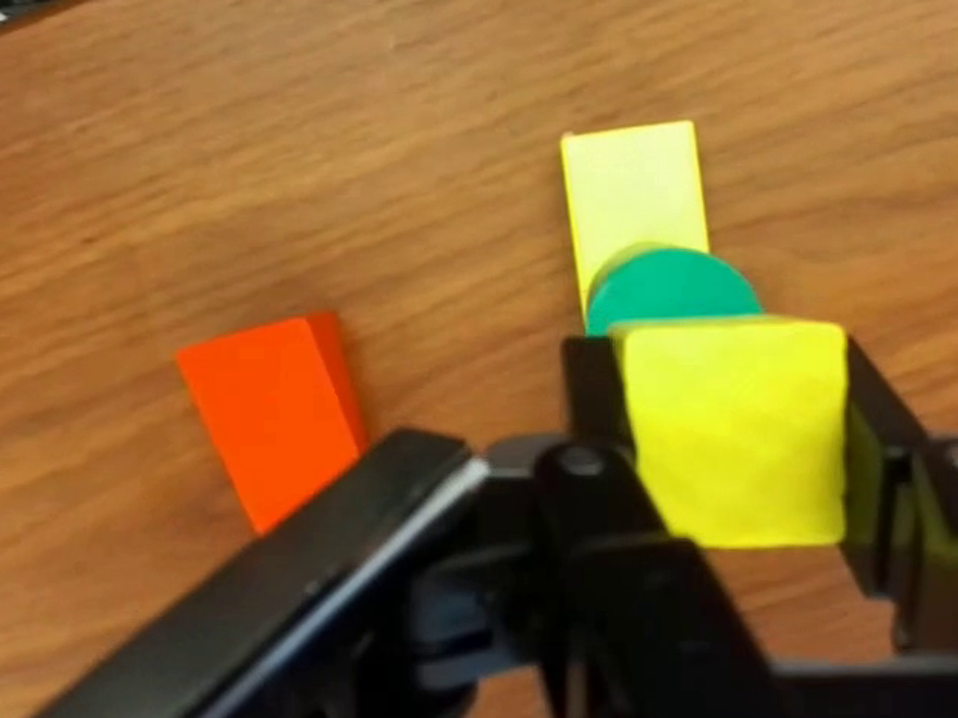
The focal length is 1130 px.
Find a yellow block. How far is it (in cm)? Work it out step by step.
Location: (736, 382)
Edges: (730, 319), (730, 546)
Apparent size = 546 − 319 = 227 px
Real size ≈ 3.2 cm
Depth = focal length × real size / apparent size = 1130 × 3.2 / 227 = 15.9 cm
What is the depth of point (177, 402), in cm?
27.4
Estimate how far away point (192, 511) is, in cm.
27.5
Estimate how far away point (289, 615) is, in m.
0.098
